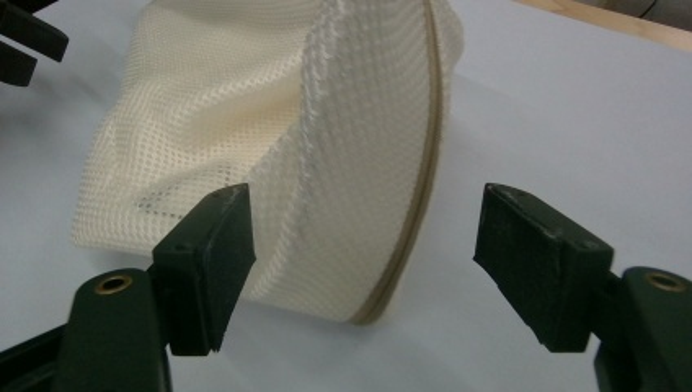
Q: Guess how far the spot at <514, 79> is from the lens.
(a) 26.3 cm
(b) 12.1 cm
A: (a)
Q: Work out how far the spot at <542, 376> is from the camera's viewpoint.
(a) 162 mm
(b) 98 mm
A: (a)
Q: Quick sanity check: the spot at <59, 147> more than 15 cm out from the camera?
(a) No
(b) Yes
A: (b)
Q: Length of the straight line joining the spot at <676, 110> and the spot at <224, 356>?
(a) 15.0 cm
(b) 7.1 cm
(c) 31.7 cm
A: (c)
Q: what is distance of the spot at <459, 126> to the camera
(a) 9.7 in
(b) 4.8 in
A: (a)
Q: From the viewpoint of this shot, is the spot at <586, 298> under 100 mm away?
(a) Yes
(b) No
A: (a)
